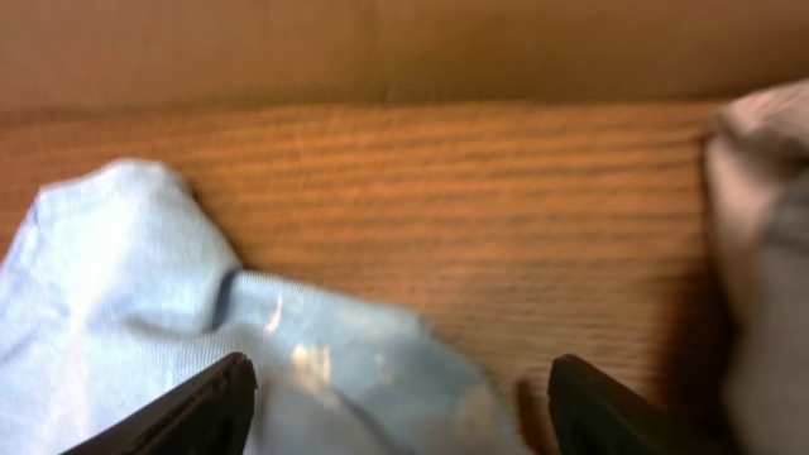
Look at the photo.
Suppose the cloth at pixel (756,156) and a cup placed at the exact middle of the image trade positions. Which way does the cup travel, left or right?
right
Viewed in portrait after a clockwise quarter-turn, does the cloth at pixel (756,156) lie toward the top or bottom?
bottom
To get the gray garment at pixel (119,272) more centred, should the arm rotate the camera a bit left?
yes
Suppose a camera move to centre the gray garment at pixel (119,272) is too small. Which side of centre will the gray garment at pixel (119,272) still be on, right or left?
left
